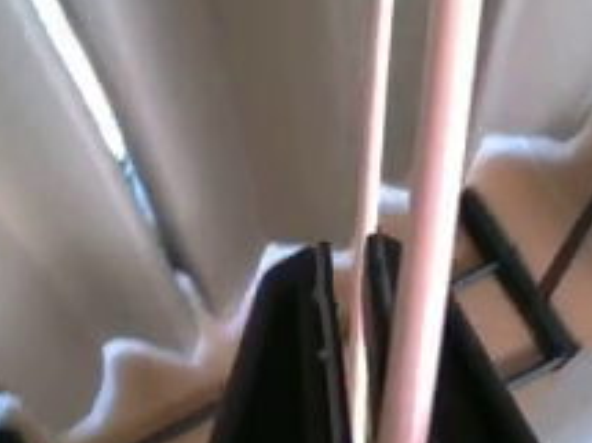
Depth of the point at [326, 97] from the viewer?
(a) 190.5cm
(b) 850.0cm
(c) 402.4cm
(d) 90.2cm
(d) 90.2cm
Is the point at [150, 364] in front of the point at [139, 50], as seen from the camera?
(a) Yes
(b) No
(b) No
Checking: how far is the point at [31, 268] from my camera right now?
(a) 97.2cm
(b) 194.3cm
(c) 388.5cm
(a) 97.2cm
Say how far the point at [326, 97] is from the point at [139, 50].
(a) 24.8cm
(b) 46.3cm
(a) 24.8cm
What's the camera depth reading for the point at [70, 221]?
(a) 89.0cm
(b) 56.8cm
(a) 89.0cm
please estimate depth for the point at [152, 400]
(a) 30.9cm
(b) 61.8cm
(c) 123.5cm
(c) 123.5cm
